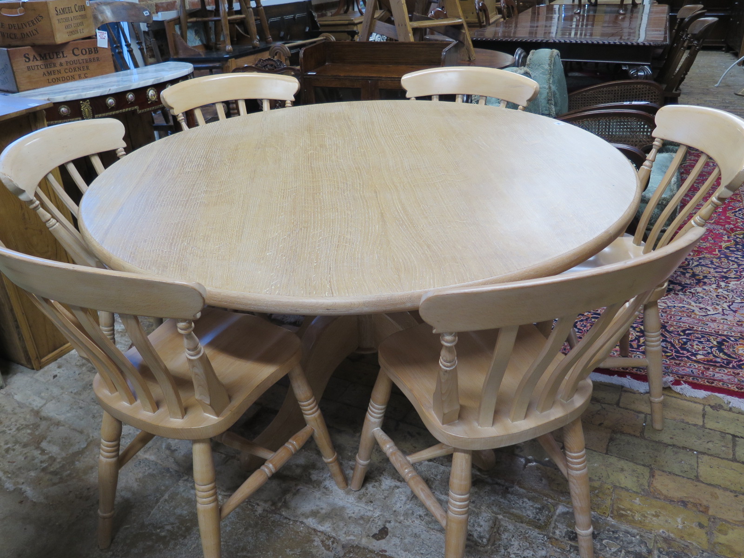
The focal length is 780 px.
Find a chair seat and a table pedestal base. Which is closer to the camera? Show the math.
Chair seat: at (471, 375), depth ≈ 150.0 cm
Table pedestal base: at (323, 365), depth ≈ 199.7 cm
Comparison: 150.0 < 199.7
Closer: chair seat
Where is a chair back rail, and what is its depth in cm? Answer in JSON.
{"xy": [545, 307], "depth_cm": 116.4}
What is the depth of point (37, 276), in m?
1.24
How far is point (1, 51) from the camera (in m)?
2.32
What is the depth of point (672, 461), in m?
1.84
